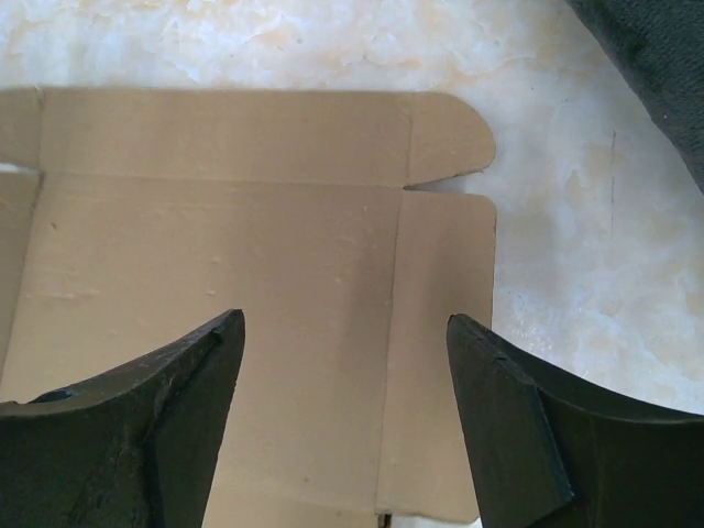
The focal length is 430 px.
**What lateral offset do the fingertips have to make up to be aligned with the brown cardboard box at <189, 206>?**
Left: 10.2 cm.

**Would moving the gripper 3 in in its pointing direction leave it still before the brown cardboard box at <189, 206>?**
Yes.

